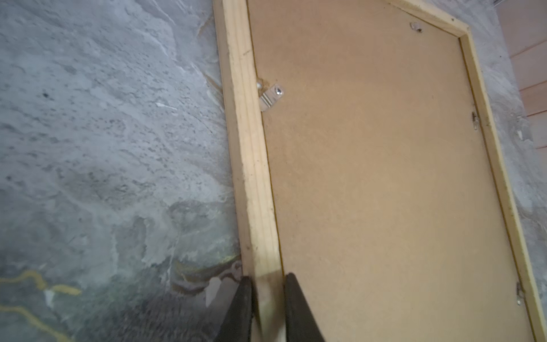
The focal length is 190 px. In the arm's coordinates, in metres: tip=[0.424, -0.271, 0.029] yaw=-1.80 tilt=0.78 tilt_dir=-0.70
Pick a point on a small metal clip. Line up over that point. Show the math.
Small metal clip: pixel (274, 93)
Where the gripper would land: (266, 287)
Gap right in the image ~ 0.006 m
Gap up in the image ~ 0.101 m
Image right, in the arm's axes = (cos(yaw), sin(yaw)) = (cos(-1.80), sin(-1.80)) = (-0.227, -0.974)
Image up, in the arm's axes = (-sin(yaw), cos(yaw)) = (0.974, -0.227)
Move = gap right * image right + gap up * image up = 0.006 * (-0.227, -0.974) + 0.101 * (0.974, -0.227) = (0.097, -0.029) m
New position = tip + move = (0.424, -0.271) + (0.097, -0.029) = (0.521, -0.300) m
Length of the move = sqrt(0.097**2 + (-0.029)**2) = 0.101 m
Already lined up (within 0.02 m)? 0.101 >= 0.02, so no
